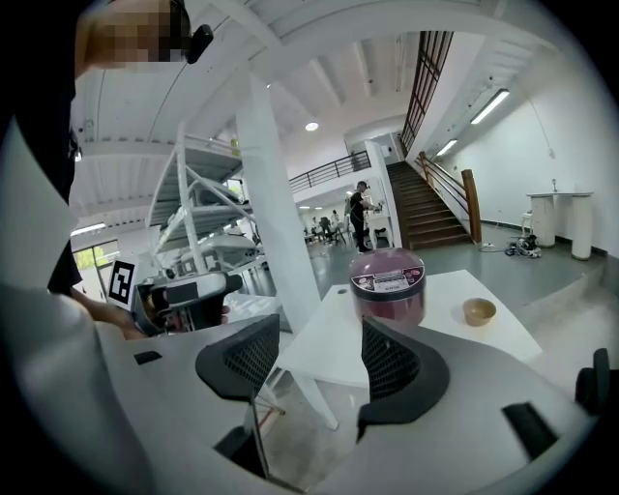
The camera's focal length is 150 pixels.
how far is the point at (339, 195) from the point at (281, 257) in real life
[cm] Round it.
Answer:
It's about 653 centimetres.
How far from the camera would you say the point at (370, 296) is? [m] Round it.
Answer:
The point at (370, 296) sits about 0.36 metres away.
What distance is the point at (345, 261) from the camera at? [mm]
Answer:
That's 3152 millimetres.
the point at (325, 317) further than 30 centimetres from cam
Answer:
yes
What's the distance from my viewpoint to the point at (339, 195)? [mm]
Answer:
Close to 6841 millimetres.
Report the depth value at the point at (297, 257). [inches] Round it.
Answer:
I'd estimate 41 inches.
